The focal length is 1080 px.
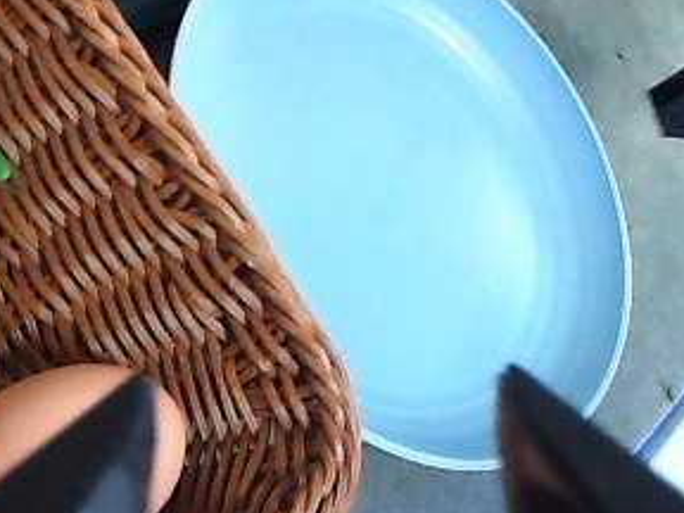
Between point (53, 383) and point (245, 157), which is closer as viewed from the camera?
point (53, 383)

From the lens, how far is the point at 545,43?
0.483 metres

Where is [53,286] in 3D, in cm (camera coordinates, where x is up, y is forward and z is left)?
(-0.8, 28.6, 7.6)

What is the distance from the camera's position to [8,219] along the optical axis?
283 millimetres

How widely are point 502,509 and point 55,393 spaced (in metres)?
0.182

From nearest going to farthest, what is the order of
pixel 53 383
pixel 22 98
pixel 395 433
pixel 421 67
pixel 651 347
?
pixel 53 383
pixel 22 98
pixel 395 433
pixel 421 67
pixel 651 347

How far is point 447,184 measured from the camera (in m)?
0.412

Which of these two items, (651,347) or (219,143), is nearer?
(219,143)

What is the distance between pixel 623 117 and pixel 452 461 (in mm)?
218

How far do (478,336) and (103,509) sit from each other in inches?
11.88

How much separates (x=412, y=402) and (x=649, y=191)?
0.187 metres

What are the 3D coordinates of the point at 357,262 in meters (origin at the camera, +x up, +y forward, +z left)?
(-0.002, 0.374, -0.005)

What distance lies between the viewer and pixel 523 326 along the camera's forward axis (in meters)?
0.411

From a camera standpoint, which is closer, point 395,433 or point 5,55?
point 5,55

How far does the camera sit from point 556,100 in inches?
17.25

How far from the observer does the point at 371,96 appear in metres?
0.403

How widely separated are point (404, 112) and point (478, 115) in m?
0.039

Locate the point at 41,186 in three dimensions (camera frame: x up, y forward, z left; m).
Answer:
(0.018, 0.279, 0.078)

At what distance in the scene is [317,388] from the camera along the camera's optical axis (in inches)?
10.61

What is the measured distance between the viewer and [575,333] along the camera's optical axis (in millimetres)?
412

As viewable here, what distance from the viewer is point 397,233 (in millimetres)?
389

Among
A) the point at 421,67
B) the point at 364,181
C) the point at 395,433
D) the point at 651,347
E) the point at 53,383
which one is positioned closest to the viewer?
the point at 53,383

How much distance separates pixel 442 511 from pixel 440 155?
0.435ft
